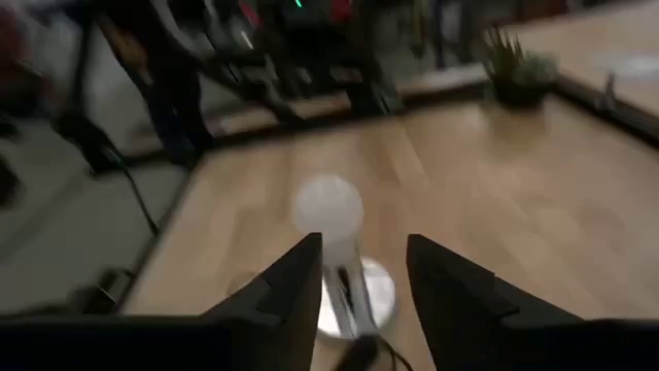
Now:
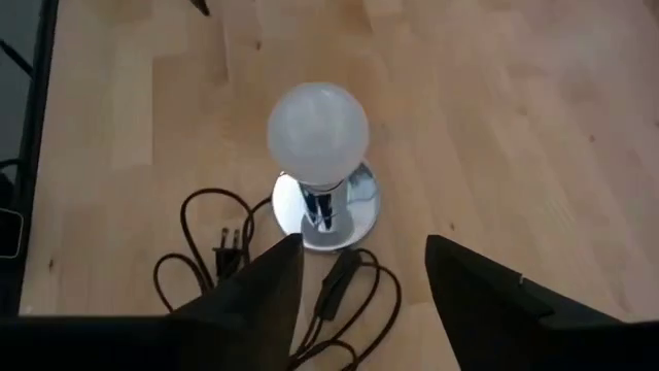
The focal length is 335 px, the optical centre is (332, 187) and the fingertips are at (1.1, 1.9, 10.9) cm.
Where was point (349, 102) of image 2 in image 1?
[351, 188]
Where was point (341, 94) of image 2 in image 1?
[346, 183]
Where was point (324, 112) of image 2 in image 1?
[331, 194]
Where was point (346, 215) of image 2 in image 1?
[365, 300]
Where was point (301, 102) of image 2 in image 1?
[315, 188]
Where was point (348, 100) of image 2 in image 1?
[350, 186]
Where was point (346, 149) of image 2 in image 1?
[345, 214]
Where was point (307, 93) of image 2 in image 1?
[320, 184]
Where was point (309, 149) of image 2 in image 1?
[318, 217]
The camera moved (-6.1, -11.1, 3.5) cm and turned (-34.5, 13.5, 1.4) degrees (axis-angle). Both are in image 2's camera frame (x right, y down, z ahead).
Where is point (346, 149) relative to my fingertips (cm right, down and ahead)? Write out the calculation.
Match in image 1: (345, 214)
Lens distortion: small
With the camera's turn undone = (345, 214) rotated by (34.5, -13.5, -1.4) degrees = (256, -8)
Parallax in y = -8 - 149 = -157 px
Pixels from centre = -8 - 187 = -195 px
Depth = (focal length × move down - pixels from centre × move ahead) / parallax = (335 × (-11.1) - (-195) × 3.5) / (-157) = (-3718.5 - (-682.5)) / (-157) = -3036 / (-157) = 19.3 cm
Right of the camera = (x - centre x) × depth / focal length = (346 - 332) × 19.3 / 335 = 0.8 cm
Down from the camera = (y - centre y) × depth / focal length = (149 - 187) × 19.3 / 335 = -2.2 cm
Offset = (right, down, depth) - fingertips = (0.8, -2.2, 19.3) - (1.1, 1.9, 10.9) = (-0.3, -4.1, 8.4) cm
Between the fingers? no
